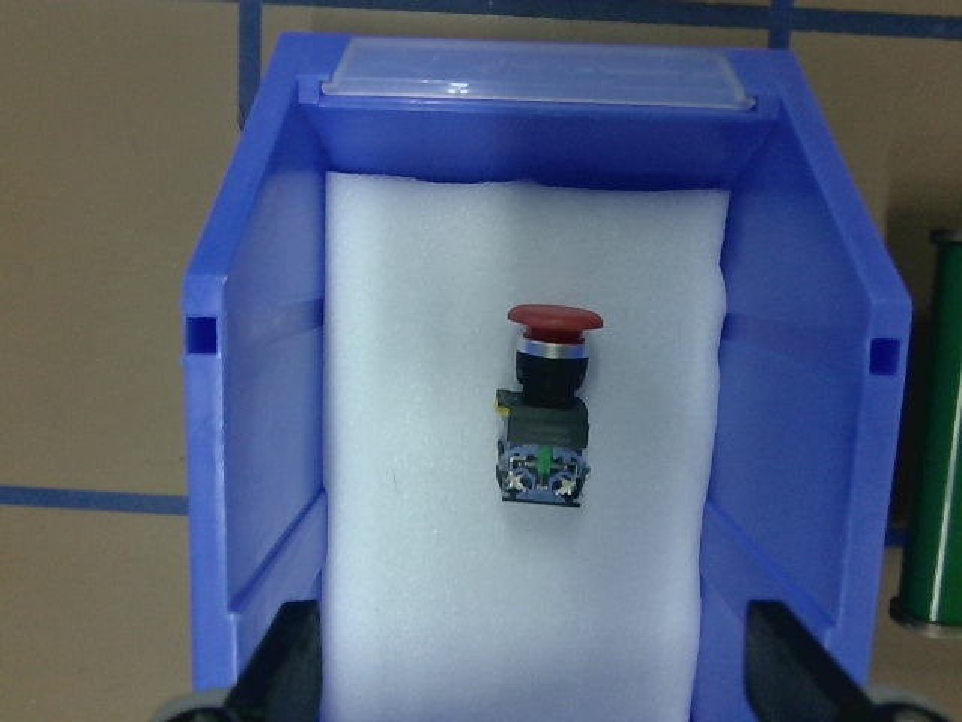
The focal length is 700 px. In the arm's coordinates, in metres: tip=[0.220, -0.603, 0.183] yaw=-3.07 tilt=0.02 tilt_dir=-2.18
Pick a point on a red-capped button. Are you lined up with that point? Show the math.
Red-capped button: at (552, 324)
Where the gripper would land: (513, 478)
Error right in the picture ≈ 0.015 m
Error up in the picture ≈ 0.062 m
Picture right, in the arm's axes = (cos(yaw), sin(yaw)) = (cos(-3.07), sin(-3.07)) = (-0.997, -0.072)
Picture up, in the arm's axes = (-sin(yaw), cos(yaw)) = (0.072, -0.997)
Move = error right × picture right + error up × picture up = 0.015 × (-0.997, -0.072) + 0.062 × (0.072, -0.997) = (-0.010, -0.063) m
Target = tip + move = (0.220, -0.603) + (-0.010, -0.063) = (0.210, -0.666) m
Distance to move = √((-0.010)² + (-0.063)²) = 0.064 m
Lined up (within 0.02 m)? 0.064 ≥ 0.02, so no
